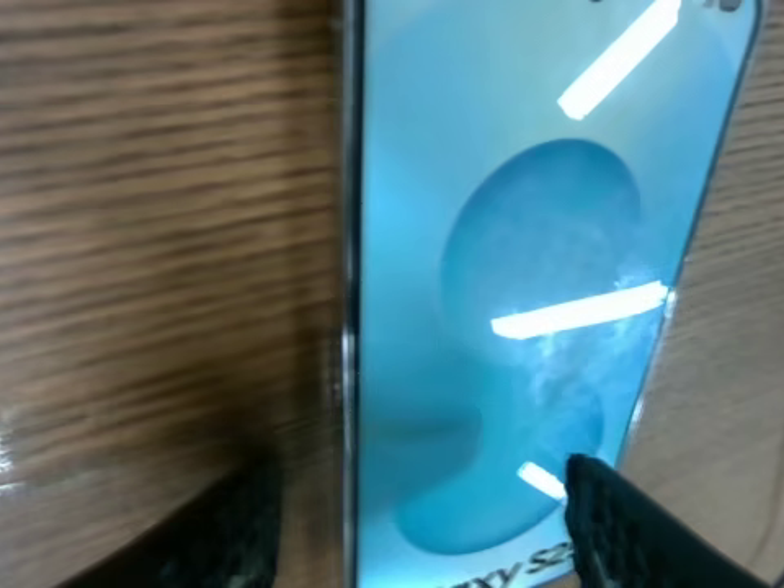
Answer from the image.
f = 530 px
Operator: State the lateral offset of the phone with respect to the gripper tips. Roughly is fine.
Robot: Right 16 millimetres
